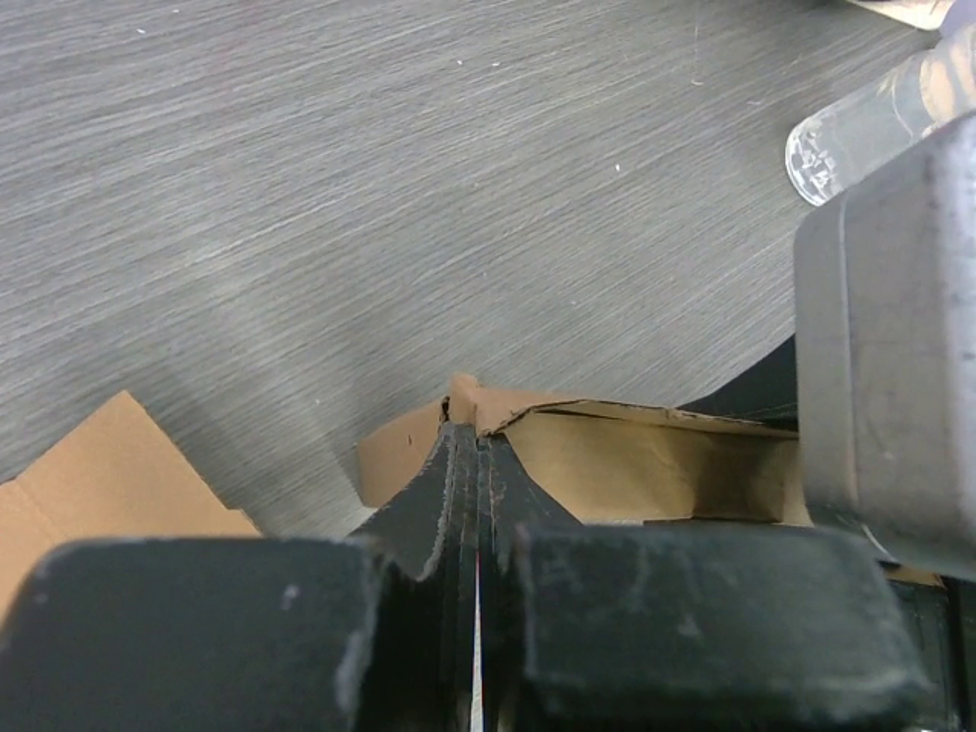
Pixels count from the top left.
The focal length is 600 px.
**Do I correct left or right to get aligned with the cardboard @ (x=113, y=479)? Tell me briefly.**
Left, no doubt.

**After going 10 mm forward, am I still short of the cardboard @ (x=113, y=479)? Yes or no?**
yes

